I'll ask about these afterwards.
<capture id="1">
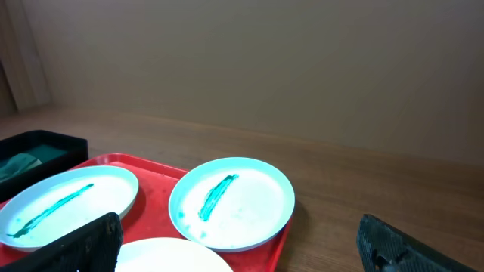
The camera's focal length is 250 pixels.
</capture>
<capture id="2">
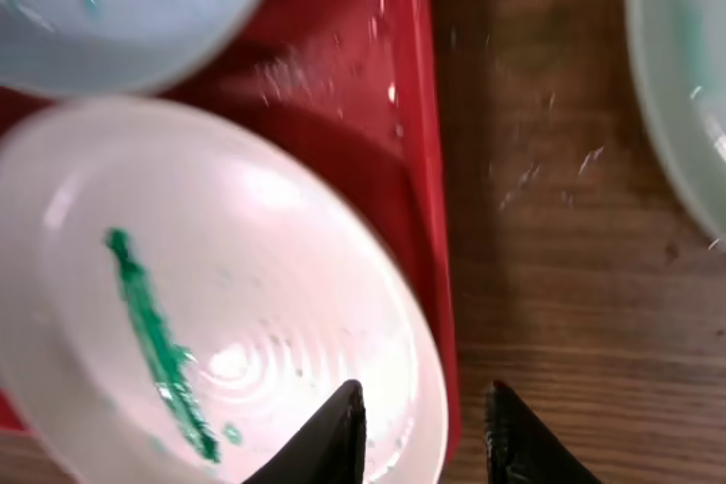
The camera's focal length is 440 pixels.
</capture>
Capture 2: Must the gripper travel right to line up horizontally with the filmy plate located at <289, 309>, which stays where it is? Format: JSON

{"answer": false}

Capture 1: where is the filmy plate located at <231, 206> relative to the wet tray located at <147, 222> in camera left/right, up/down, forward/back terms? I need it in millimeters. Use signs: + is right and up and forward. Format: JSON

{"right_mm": 119, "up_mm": 18, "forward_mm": 17}

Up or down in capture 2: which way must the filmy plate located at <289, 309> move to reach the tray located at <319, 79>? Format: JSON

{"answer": "up"}

